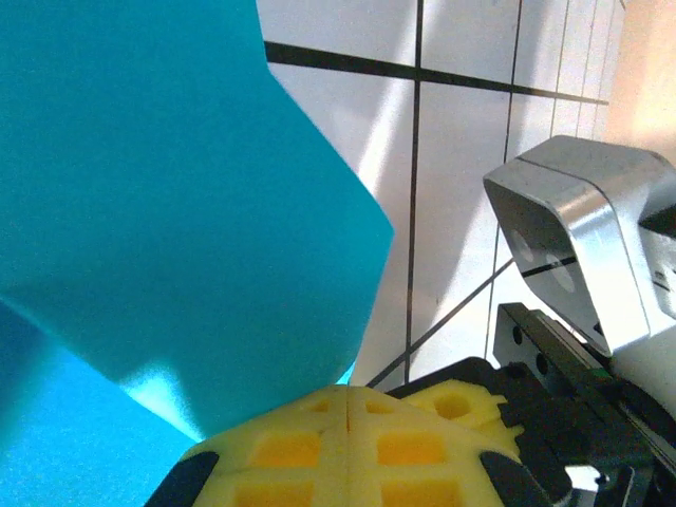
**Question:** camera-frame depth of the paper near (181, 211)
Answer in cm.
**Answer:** It's 6.1cm away.

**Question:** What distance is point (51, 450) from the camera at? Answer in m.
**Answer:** The camera is 0.058m from point (51, 450).

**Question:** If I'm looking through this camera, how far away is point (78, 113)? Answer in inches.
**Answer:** 2.0in.

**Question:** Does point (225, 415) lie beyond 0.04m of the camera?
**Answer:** Yep

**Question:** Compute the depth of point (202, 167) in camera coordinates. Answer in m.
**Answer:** 0.063m from the camera.

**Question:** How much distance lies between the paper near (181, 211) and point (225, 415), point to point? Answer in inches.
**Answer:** roughly 1.4in

